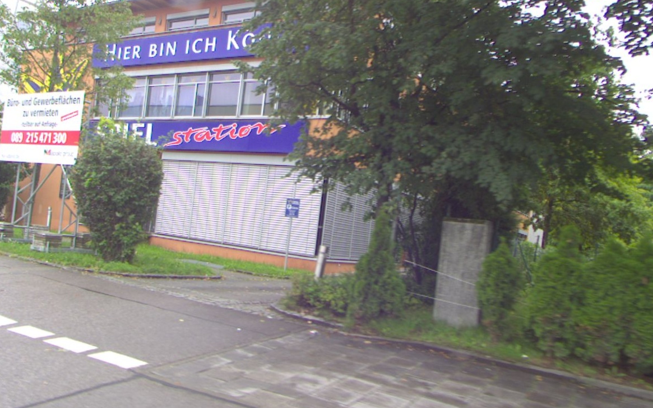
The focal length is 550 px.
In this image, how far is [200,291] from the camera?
30.5ft

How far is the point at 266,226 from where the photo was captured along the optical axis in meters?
18.0

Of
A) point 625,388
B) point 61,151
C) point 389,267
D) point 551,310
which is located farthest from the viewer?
point 61,151

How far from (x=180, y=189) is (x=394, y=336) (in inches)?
584

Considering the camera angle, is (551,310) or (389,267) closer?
(551,310)

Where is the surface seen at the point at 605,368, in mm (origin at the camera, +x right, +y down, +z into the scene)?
(2888, 1654, 5855)

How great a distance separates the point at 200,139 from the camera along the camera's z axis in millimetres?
19474

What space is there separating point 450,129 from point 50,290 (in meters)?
6.24

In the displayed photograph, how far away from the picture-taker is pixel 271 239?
58.5 ft

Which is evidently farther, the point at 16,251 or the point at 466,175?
the point at 16,251

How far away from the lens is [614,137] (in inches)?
344

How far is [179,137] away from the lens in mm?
20017

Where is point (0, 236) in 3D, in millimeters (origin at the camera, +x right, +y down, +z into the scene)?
(-7359, 705, 12038)

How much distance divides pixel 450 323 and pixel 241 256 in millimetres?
11850

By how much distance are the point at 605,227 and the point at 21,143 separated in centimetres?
2277

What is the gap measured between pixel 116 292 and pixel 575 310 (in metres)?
6.18

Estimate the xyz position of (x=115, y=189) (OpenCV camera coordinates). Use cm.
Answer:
(-411, -28, 1056)

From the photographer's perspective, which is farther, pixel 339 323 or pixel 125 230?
pixel 125 230

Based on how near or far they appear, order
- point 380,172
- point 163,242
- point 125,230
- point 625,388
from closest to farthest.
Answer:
point 625,388 < point 380,172 < point 125,230 < point 163,242

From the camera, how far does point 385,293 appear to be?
7.03 metres

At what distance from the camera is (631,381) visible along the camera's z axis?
18.3ft

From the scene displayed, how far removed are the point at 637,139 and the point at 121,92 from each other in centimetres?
1210

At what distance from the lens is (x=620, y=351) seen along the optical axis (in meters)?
5.64
